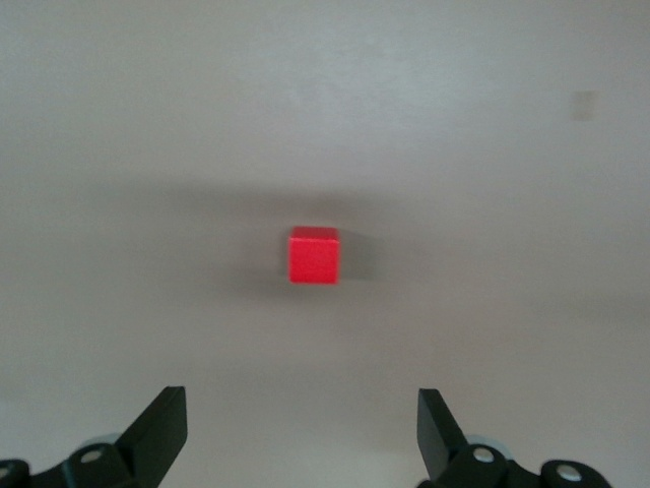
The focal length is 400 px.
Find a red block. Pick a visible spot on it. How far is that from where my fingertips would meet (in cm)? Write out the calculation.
Where the fingertips would meet: at (303, 397), depth ≈ 16.4 cm
Red block: at (315, 246), depth ≈ 38.5 cm
Forward = object depth - fingertip depth = 38.5 - 16.4 = 22.1 cm
Right of the fingertips ≈ -0.2 cm
Down from the fingertips ≈ -6.4 cm
Distance = √(forward² + right² + down²) = √(22.1² + (-0.2)² + (-6.4)²) = 23.0 cm
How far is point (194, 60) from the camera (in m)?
0.379
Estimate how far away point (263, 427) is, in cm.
51.4
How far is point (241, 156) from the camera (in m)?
0.407
